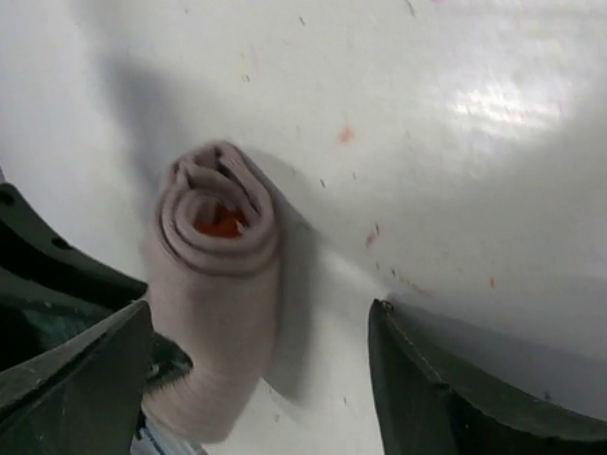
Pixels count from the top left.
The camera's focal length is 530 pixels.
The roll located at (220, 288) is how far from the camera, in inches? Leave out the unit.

6.5

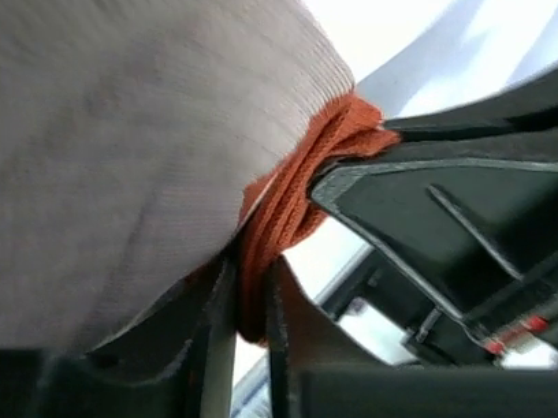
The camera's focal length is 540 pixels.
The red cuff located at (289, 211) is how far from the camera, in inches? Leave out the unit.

5.5

